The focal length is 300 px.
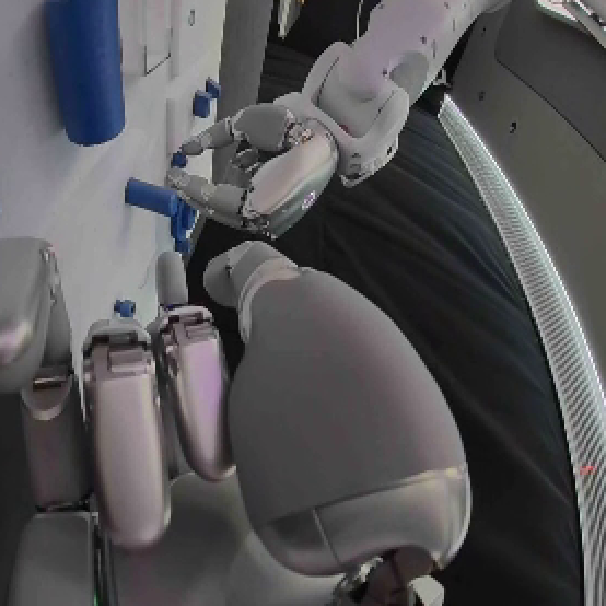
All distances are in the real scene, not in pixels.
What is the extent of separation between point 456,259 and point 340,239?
0.69m

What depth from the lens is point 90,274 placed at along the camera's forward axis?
15.5cm

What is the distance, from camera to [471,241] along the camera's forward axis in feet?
5.29

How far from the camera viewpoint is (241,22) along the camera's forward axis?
41.8cm

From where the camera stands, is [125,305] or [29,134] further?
[125,305]

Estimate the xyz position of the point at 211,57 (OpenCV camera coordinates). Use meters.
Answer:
(-0.103, -0.239, 0.297)

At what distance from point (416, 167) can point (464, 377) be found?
1.30 meters

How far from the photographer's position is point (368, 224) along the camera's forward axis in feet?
4.32

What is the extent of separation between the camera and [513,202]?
183.9 centimetres

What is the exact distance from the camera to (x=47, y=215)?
0.11 meters

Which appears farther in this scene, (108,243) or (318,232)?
(318,232)

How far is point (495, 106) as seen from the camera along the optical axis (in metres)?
2.15

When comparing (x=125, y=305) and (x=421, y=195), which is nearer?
(x=125, y=305)

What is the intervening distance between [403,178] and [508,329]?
3.007 ft

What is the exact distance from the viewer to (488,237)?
1.75 m

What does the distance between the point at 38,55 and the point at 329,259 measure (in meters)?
1.05

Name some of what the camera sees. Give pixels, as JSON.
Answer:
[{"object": "curved light strip", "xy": [523, 281]}]

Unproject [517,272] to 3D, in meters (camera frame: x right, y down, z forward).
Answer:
(1.359, -0.139, 1.619)
